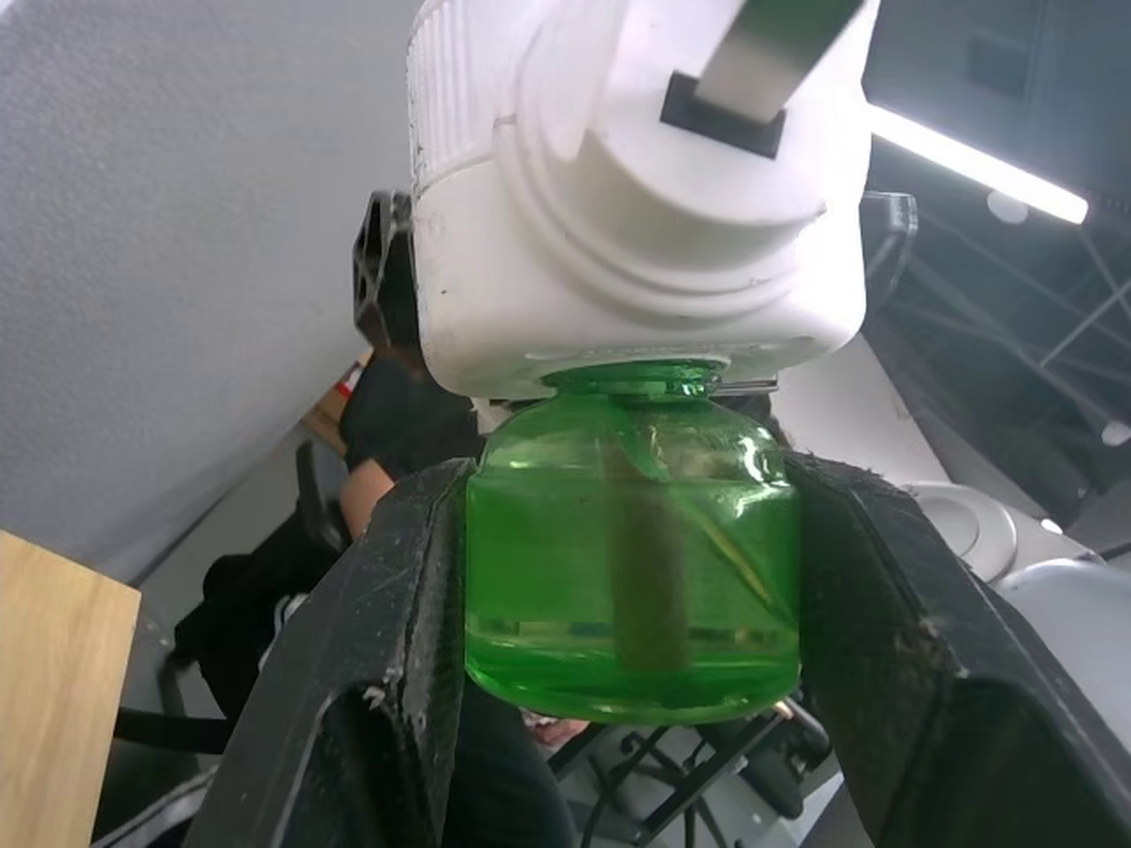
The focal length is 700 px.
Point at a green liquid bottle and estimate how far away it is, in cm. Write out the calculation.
Pixel: (633, 504)
Opposite edges: (467, 543), (797, 543)
Apparent span = 797 - 467 = 330 px
Real span ≈ 4.1 cm
Distance = focal length · real span / apparent span = 700 · 4.1 / 330 = 8.7 cm
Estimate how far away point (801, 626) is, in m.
0.086
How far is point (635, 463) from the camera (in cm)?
8.3
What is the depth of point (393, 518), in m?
0.080
